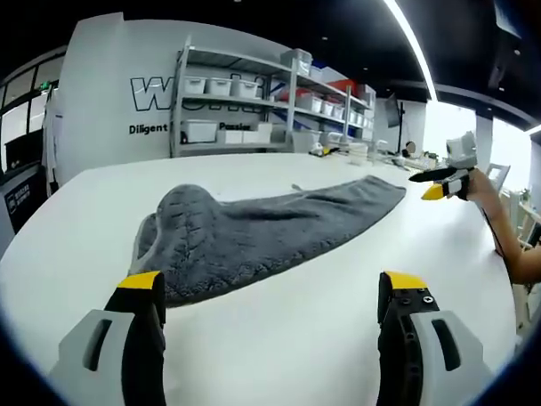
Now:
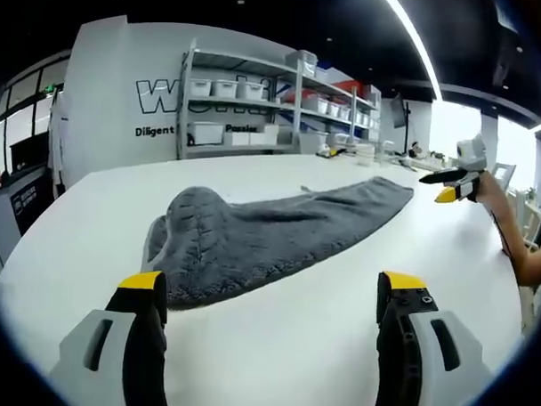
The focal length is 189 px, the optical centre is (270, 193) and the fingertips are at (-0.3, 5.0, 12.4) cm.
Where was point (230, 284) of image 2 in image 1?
[217, 282]
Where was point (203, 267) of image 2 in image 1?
[190, 265]
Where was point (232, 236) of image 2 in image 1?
[221, 234]
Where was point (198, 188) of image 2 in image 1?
[188, 185]
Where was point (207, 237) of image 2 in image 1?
[196, 234]
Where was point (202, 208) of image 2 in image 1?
[191, 206]
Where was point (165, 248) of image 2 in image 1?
[154, 246]
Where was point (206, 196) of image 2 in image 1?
[195, 193]
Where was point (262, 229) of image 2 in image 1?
[251, 227]
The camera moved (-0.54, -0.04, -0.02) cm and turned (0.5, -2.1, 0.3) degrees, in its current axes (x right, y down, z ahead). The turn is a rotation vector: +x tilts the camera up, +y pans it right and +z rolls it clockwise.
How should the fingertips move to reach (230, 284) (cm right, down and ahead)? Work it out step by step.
In image 1: (217, 282)
Lens distortion: too large to triangulate
Estimated depth ≈ 15.4 cm
Right of the camera ≈ -3.7 cm
Down from the camera ≈ 8.3 cm
Offset = (right, down, depth) − fingertips = (-3.7, 8.3, 15.4) − (-0.3, 5.0, 12.4) = (-3.4, 3.3, 3.0) cm
Between the fingers? no
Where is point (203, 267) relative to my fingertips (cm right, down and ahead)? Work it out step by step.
In image 1: (190, 265)
Lens distortion: too large to triangulate
Estimated depth ≈ 16.0 cm
Right of the camera ≈ -6.3 cm
Down from the camera ≈ 7.0 cm
Offset = (right, down, depth) − fingertips = (-6.3, 7.0, 16.0) − (-0.3, 5.0, 12.4) = (-6.0, 2.0, 3.6) cm
Between the fingers? no
